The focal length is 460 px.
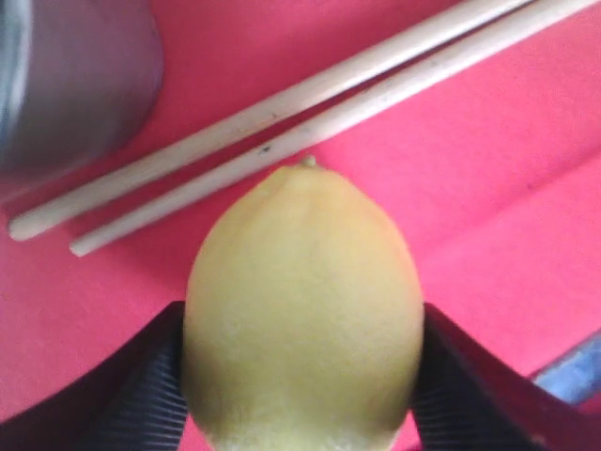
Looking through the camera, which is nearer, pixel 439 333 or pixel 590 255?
pixel 439 333

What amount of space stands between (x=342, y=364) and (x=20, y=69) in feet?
0.226

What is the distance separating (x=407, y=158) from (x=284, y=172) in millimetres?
43

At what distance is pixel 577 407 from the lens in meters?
0.140

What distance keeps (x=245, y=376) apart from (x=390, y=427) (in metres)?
0.031

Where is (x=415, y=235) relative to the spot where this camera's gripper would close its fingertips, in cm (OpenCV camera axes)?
(3.2, -2.6, 1.3)

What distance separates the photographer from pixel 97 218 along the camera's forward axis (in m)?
0.134

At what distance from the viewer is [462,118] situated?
5.00 inches

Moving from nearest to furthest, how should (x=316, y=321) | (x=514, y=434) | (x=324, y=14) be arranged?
(x=514, y=434), (x=316, y=321), (x=324, y=14)

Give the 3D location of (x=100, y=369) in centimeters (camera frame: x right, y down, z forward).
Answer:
(-3.5, 2.9, 8.3)

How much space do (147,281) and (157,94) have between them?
0.177ft

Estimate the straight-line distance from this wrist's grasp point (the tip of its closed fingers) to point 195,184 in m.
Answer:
0.051

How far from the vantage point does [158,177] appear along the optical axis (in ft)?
0.424

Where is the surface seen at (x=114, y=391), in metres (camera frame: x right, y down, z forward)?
(-0.030, 0.030, 0.076)

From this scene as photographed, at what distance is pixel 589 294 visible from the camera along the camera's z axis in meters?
0.135

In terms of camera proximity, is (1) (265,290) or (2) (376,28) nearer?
(1) (265,290)

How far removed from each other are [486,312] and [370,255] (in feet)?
0.209

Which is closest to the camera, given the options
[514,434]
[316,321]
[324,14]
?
[514,434]

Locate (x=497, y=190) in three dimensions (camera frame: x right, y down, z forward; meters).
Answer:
(0.056, -0.005, 0.130)

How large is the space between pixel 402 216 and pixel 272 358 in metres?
0.062

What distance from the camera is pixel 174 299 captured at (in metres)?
0.139

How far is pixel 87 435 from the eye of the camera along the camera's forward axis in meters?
0.063

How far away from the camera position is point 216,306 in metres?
0.092

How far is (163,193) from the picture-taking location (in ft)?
0.434

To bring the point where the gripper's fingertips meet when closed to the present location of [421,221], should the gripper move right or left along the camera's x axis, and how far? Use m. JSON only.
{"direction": "right", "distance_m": 0.034}

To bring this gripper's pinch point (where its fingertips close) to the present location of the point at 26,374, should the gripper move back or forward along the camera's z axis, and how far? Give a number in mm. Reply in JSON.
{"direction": "forward", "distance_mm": 23}

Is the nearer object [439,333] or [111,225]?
[439,333]
